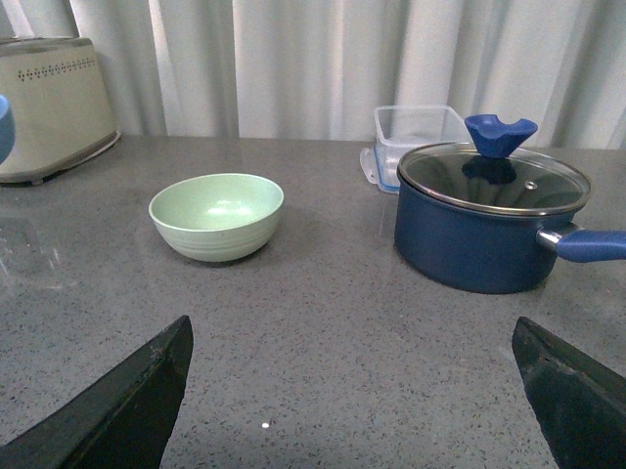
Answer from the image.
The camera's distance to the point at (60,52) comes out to 22.9 inches.
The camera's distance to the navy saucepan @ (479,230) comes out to 12.5 inches.
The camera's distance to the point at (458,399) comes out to 10.2 inches.
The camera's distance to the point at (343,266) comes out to 15.4 inches.
